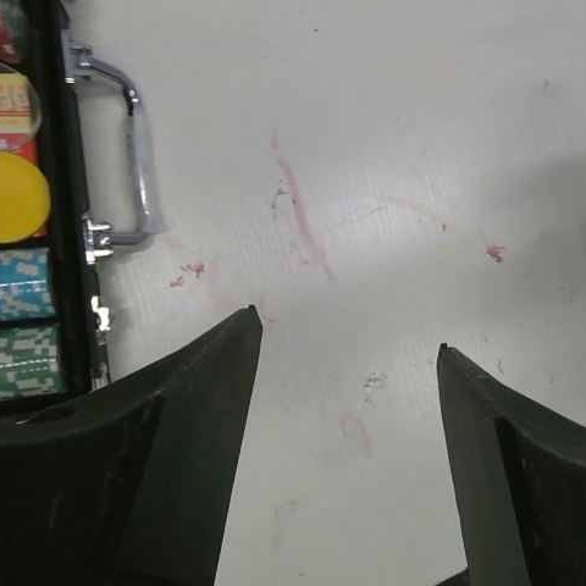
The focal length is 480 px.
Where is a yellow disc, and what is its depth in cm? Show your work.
Pixel: (9, 198)
Edge pixels: (9, 153), (9, 242)
Size in the image = 242 − 153 = 89 px
True size ≈ 4.9 cm
Depth = focal length × true size / size in the image = 480 × 4.9 / 89 = 26.4 cm
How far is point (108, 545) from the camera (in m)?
0.07
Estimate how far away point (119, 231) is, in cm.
30.2
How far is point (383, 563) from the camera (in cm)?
35.6
